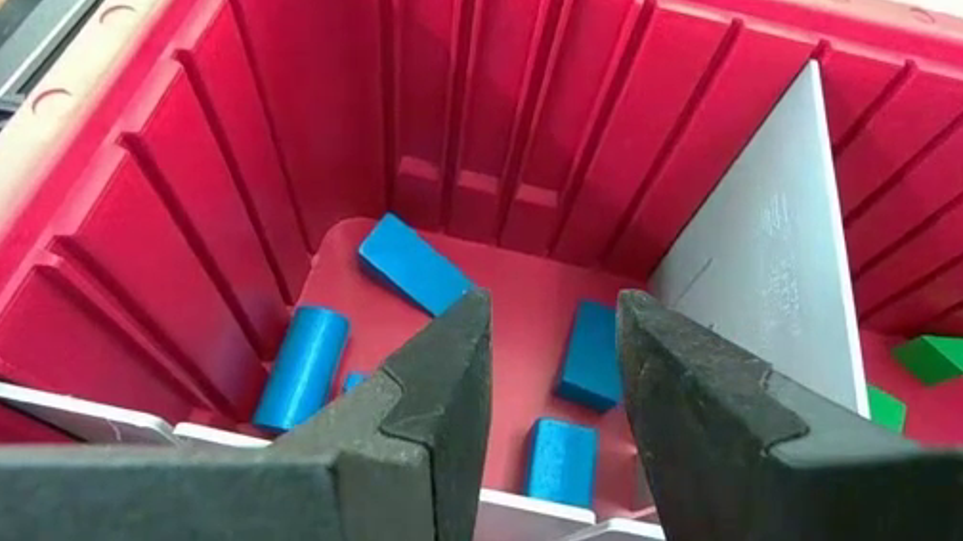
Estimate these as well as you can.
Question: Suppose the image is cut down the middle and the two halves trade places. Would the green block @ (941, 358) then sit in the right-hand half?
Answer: no

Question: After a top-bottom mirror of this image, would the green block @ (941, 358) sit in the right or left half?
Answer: right

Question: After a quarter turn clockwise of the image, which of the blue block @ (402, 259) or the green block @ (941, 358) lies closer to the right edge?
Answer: the blue block

